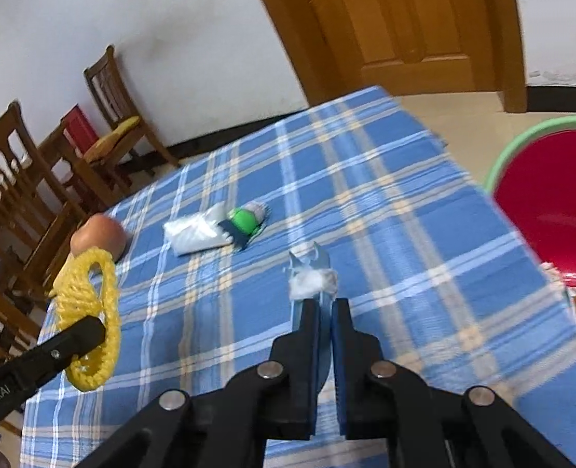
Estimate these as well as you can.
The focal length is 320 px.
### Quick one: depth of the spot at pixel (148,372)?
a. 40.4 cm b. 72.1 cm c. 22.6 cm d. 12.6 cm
c

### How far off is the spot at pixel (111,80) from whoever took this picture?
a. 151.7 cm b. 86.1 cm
a

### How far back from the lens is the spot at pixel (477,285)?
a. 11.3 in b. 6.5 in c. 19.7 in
b

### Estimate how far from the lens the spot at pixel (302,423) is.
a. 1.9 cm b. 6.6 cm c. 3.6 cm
b

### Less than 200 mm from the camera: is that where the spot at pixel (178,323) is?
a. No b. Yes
a

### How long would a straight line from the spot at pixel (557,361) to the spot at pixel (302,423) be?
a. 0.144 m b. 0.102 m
a

